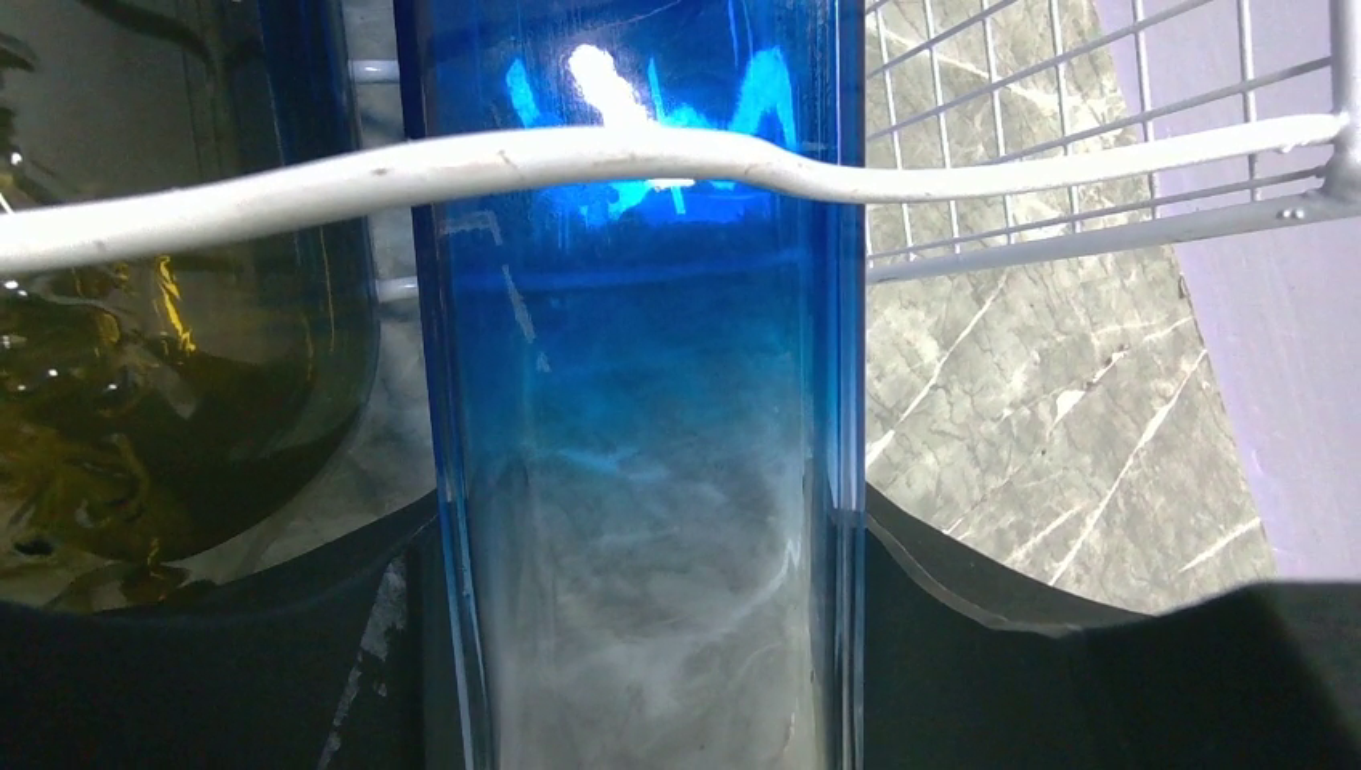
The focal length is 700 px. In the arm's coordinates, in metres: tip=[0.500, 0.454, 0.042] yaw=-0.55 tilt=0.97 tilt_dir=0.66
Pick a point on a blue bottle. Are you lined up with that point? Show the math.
Blue bottle: at (644, 482)
Going straight down, the gripper lands at: (620, 457)
Offset right in the picture ≈ -0.026 m (measured parallel to the ground, though from here the point appears right of the landing spot)
Offset up in the picture ≈ 0.005 m (measured parallel to the ground, though from here the point appears below the landing spot)
Picture right, in the arm's axes = (cos(yaw), sin(yaw)) = (cos(-0.55), sin(-0.55)) = (0.853, -0.523)
Picture up, in the arm's axes = (-sin(yaw), cos(yaw)) = (0.523, 0.853)
Move = offset right × picture right + offset up × picture up = -0.026 × (0.853, -0.523) + 0.005 × (0.523, 0.853) = (-0.020, 0.018) m
Goal = tip + move = (0.500, 0.454) + (-0.020, 0.018) = (0.480, 0.472) m
Distance to move = √((-0.020)² + 0.018²) = 0.027 m
Lined up (within 0.02 m)? 0.027 ≥ 0.02, so no
